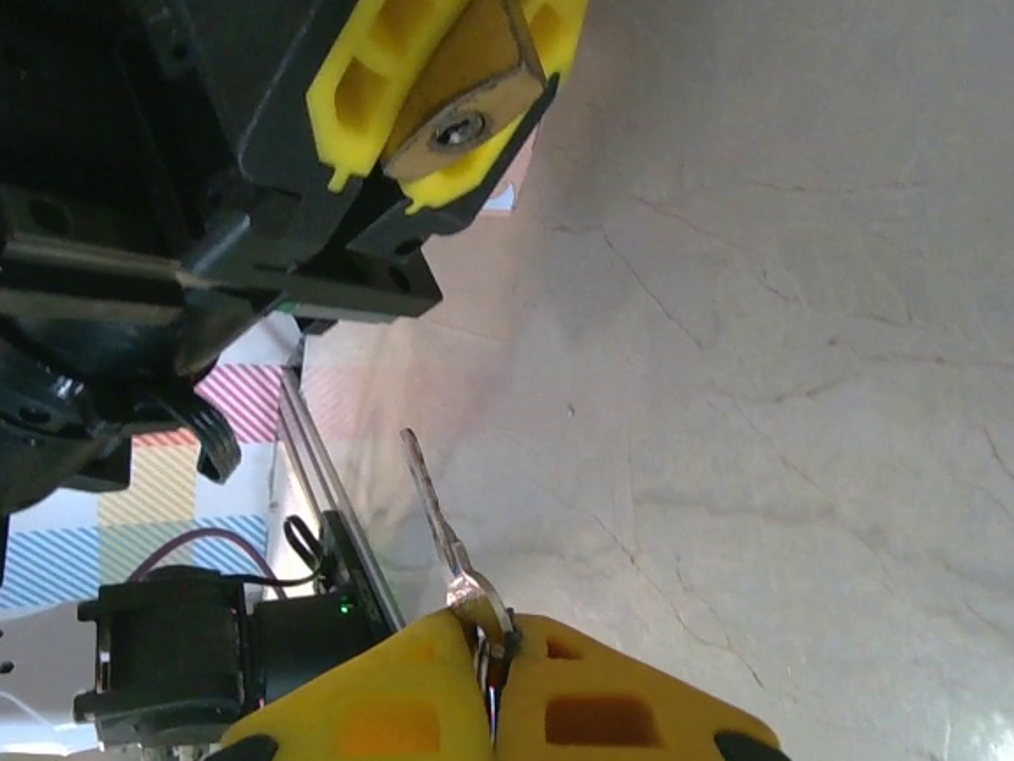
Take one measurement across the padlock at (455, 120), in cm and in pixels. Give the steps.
Actual size ≈ 3.2 cm
Opposite edges: (412, 183), (525, 18)
Apparent size = √((525 - 412)² + (183 - 18)²) = 200 px
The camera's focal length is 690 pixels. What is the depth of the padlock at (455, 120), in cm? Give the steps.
Depth = focal length · actual size / apparent size = 690 · 3.2 / 200 = 11.0 cm
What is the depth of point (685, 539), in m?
0.186
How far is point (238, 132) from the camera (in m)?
0.094
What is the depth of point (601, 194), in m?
0.220
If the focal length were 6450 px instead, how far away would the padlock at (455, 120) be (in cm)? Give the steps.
Depth = focal length · actual size / apparent size = 6450 · 3.2 / 200 = 103.2 cm
